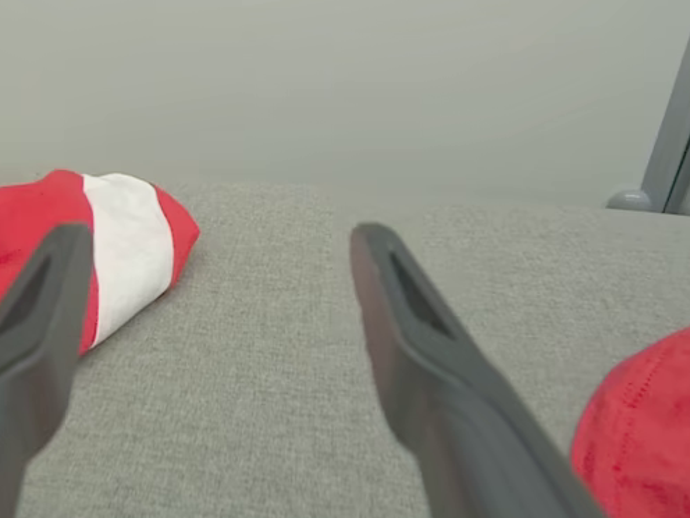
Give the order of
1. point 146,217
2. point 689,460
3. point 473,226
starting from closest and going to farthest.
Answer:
point 689,460 → point 146,217 → point 473,226

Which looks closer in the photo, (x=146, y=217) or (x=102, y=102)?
(x=146, y=217)

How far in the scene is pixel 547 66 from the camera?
654 millimetres

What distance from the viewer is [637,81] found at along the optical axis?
25.92 inches

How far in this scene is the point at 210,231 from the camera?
355mm

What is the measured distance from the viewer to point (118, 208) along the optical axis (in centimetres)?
30.7

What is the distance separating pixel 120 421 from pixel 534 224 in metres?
0.261

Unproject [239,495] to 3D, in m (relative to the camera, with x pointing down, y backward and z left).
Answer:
(0.075, -0.222, 0.034)

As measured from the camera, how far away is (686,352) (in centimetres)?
27.3

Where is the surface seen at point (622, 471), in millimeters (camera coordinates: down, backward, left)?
(68, -240, -88)

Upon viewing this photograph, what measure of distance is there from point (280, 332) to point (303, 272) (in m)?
0.047

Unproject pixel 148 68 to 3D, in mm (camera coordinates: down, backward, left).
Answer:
(-196, -671, 201)

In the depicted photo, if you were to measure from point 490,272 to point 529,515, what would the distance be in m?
0.285

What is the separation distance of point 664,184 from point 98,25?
589 millimetres

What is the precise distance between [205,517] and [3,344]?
15.6 cm

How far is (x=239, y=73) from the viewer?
2.197ft

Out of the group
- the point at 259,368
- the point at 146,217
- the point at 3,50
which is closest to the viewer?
the point at 259,368

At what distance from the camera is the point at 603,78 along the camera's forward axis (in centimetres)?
66.0

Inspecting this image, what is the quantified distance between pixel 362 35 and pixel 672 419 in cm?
48.1

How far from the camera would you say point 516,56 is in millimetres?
650

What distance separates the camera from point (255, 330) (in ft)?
0.945

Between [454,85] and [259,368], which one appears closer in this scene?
[259,368]

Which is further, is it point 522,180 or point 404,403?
point 522,180
